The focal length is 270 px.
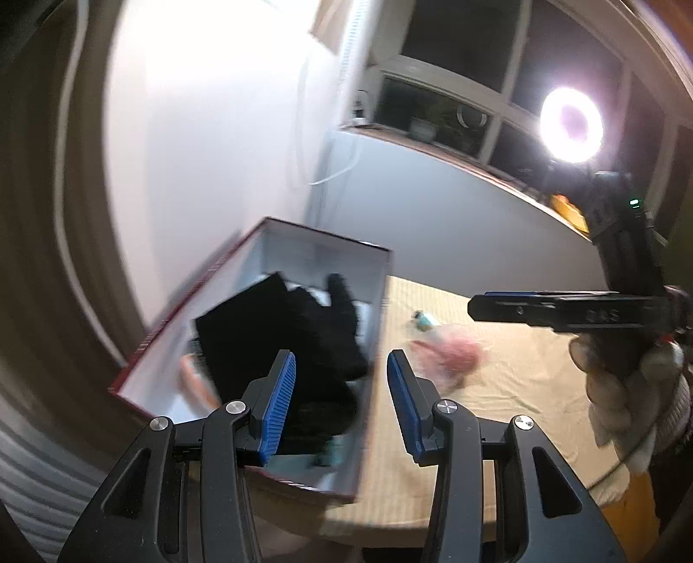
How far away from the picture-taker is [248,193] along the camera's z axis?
0.329m

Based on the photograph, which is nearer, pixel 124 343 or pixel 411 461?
pixel 124 343

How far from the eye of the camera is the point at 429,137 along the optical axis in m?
1.104

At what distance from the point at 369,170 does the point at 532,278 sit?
0.670 metres

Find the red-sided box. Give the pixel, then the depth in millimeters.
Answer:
(256,238), 342 millimeters

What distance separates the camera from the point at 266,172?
36.1 cm

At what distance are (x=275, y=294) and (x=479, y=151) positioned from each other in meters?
1.440

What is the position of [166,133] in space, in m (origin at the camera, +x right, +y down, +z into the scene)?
(-0.131, -0.115, 0.142)

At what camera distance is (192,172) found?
0.195m

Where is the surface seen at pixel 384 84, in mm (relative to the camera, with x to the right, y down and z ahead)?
(212, -1030, 1063)

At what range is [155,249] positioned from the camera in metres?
0.178

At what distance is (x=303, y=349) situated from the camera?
199 millimetres

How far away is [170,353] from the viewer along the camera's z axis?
19.5 centimetres

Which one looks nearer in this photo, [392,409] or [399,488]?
[399,488]

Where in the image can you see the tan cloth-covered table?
[498, 416]

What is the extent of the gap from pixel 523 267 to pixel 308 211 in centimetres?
72.5

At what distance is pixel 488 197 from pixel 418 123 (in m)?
0.676

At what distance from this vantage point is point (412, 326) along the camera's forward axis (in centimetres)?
37.8

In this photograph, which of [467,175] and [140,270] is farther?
[467,175]
